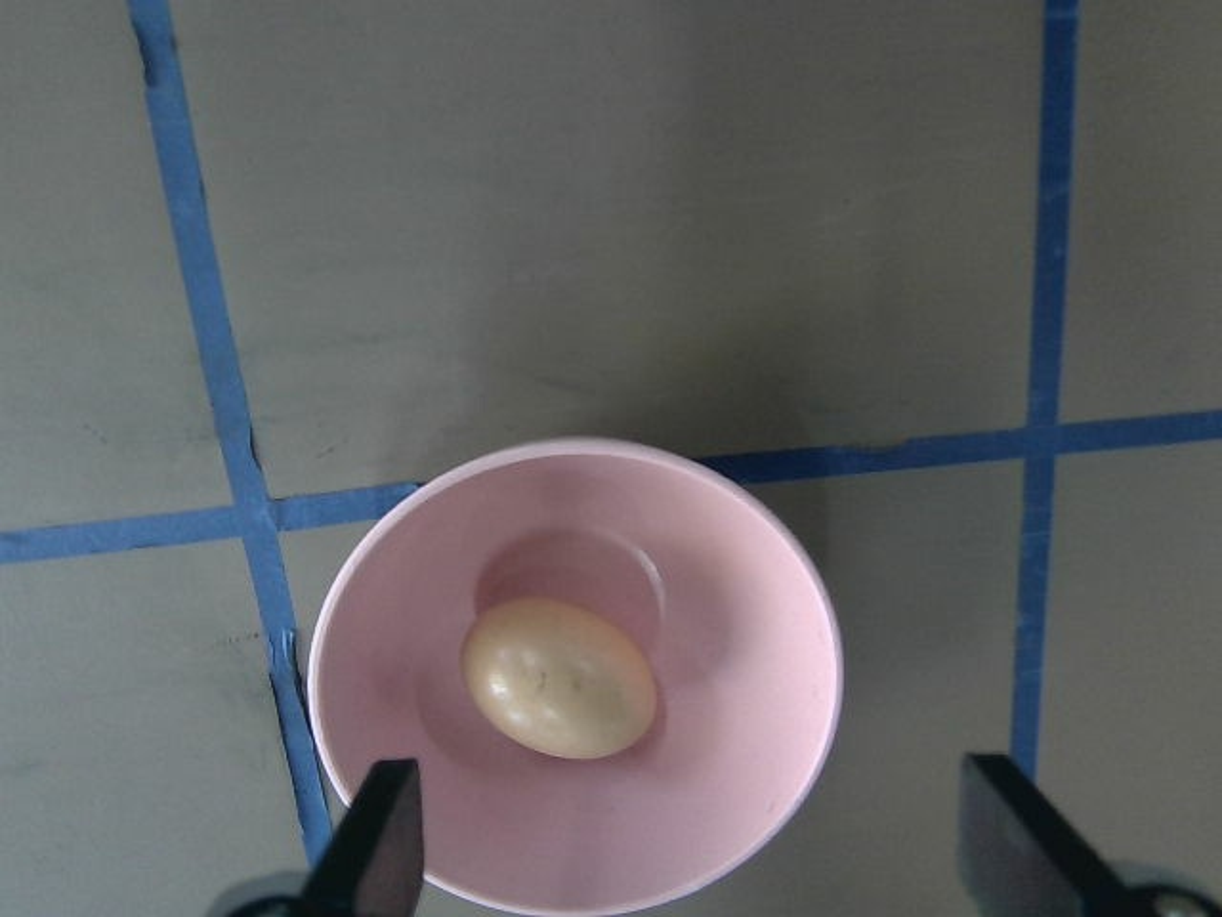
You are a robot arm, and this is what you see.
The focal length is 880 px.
Edge to edge, how wide is the egg? Tell me briefly.
A grasp on the egg requires a jaw opening of about 41 mm.

What does the egg measure lengthwise? Tell me briefly.
Taking its longest dimension, the egg measures about 58 mm.

In this picture, how far from the camera is the egg? Tell me briefly.
The distance between the lens and the egg is 246 mm.

